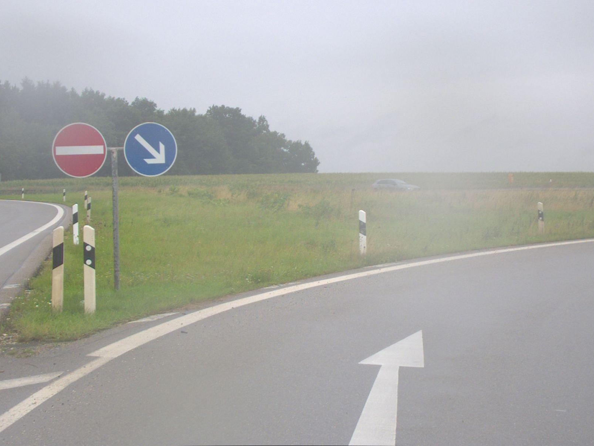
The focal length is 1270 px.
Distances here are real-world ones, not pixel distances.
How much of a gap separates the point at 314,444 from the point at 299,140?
10.3 m

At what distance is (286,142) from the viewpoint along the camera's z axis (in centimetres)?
1754

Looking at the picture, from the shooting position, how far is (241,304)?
16237mm

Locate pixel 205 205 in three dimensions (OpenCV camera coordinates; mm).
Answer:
(-1268, -239, 17579)

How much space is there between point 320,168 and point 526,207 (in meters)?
29.2

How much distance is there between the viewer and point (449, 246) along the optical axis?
28166 mm

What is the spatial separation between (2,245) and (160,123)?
273 cm

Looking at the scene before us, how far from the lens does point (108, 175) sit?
17.4 meters

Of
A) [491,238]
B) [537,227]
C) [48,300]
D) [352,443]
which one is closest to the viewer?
[352,443]

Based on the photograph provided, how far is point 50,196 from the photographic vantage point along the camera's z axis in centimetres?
1727

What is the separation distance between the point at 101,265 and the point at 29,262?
2974mm

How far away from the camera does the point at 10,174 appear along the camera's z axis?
17.1 metres

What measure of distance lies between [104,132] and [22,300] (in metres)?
2.52

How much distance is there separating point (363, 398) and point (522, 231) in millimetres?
26754

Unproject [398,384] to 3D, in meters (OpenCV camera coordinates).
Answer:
(0.82, 1.30, 10.34)

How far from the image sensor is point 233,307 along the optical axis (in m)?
15.6

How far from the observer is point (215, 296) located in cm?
1696

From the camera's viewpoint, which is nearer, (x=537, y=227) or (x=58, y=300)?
(x=58, y=300)

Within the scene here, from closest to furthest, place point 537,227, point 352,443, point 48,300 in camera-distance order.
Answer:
point 352,443
point 48,300
point 537,227

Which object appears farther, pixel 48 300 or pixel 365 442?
pixel 48 300

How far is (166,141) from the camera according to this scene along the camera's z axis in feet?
57.8

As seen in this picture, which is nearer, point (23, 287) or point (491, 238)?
point (23, 287)

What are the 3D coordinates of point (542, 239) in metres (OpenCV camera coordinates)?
(6.00, 0.40, 31.14)
